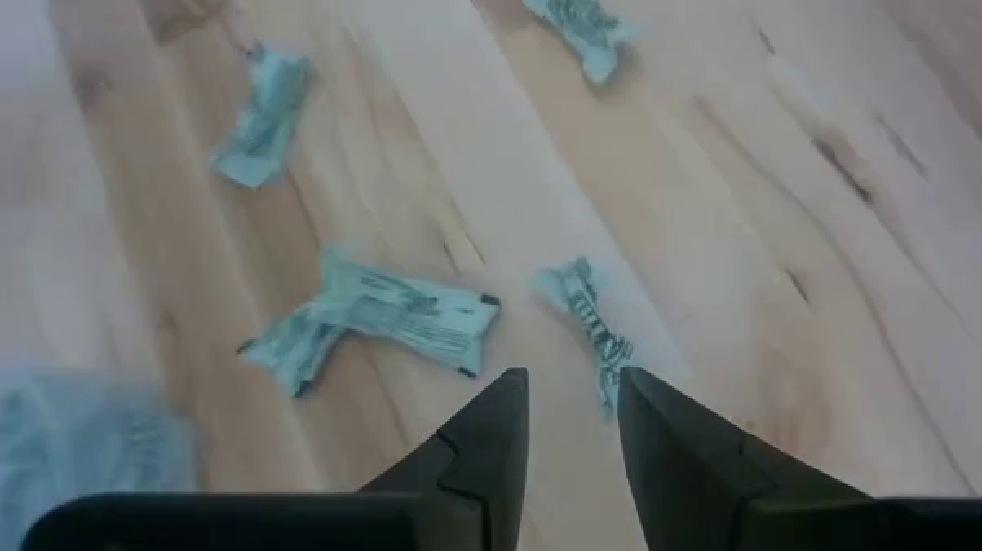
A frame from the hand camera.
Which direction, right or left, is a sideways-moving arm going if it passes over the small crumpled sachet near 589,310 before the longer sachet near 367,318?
left

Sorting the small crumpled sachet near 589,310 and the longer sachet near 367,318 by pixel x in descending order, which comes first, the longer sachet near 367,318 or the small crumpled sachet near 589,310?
the small crumpled sachet

